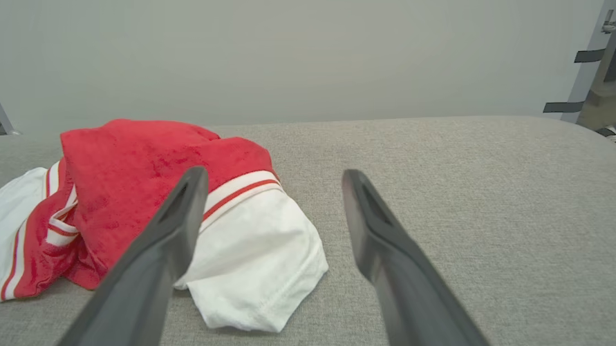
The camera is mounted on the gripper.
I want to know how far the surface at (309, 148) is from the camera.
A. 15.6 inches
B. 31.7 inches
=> A.
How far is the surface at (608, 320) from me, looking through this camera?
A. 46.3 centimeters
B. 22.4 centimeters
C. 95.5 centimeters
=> B.
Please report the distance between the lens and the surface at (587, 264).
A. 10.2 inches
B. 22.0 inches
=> A.
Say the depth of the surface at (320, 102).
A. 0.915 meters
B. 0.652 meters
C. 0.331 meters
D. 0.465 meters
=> B.
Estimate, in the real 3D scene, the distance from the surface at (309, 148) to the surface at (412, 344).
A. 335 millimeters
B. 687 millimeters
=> A.
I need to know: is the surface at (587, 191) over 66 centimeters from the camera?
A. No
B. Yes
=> A.
